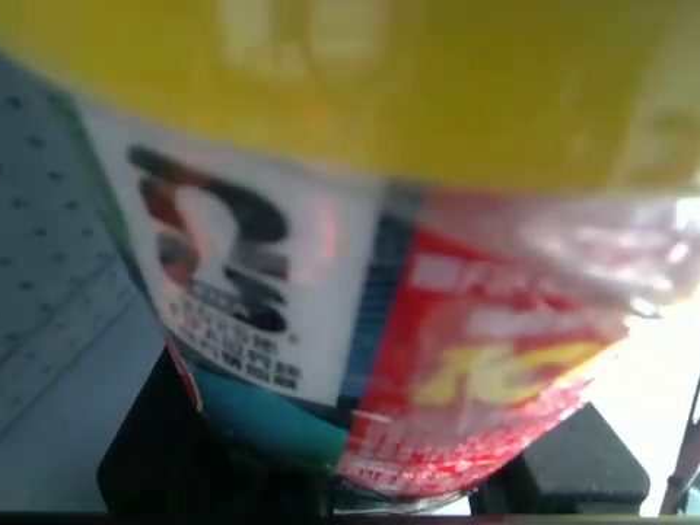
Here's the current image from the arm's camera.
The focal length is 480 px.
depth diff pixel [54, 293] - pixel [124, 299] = -7 cm
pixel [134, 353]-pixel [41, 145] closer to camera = Pixel [41, 145]
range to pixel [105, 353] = 33 cm
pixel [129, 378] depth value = 33 cm
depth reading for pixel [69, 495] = 28 cm
